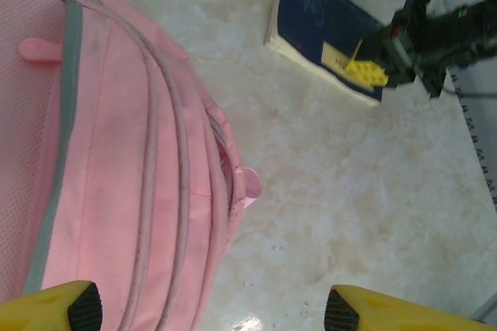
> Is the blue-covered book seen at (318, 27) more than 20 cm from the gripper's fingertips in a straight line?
Yes.
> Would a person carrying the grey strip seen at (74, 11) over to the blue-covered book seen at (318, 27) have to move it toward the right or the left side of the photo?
right
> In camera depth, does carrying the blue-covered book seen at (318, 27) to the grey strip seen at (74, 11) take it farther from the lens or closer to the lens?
closer
